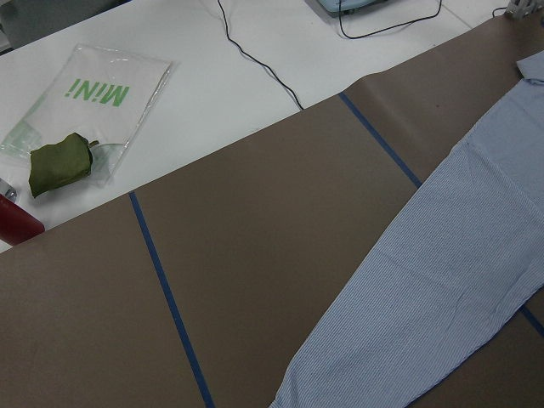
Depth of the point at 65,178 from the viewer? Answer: Roughly 78.0 cm.
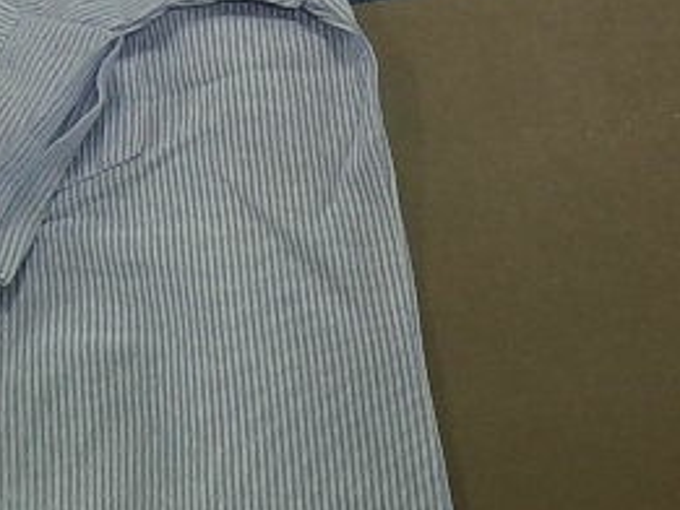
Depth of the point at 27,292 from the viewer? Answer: Roughly 38.8 cm.
